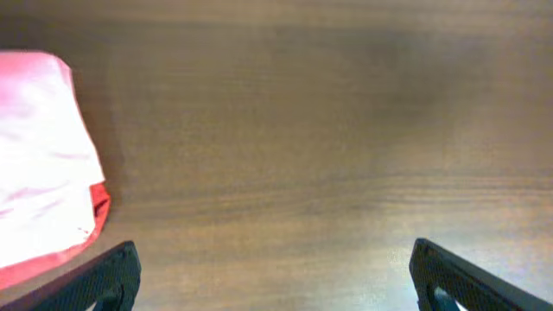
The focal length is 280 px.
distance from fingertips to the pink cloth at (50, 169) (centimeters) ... 30
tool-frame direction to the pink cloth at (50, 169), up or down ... down
